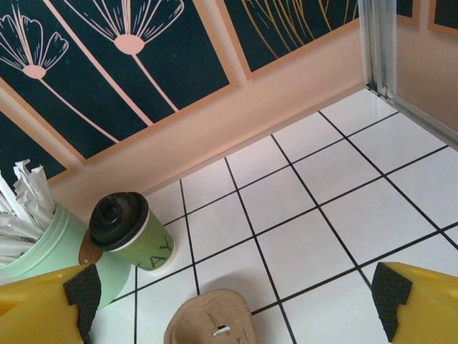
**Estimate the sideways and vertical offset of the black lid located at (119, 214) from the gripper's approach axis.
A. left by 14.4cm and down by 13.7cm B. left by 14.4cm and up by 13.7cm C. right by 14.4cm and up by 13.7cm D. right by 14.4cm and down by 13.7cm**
A

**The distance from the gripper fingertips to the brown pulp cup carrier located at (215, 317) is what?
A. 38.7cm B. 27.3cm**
B

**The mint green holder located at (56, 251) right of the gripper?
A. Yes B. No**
B

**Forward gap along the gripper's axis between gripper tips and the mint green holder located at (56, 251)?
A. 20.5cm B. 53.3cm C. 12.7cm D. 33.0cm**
A

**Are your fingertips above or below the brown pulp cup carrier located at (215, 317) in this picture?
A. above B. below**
A

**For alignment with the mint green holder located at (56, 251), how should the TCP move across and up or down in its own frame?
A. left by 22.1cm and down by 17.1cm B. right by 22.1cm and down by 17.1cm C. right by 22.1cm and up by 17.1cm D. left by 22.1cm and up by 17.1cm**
A

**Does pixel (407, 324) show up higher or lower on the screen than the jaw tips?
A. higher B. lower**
B

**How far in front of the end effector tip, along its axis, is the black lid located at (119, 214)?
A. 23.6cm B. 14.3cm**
A

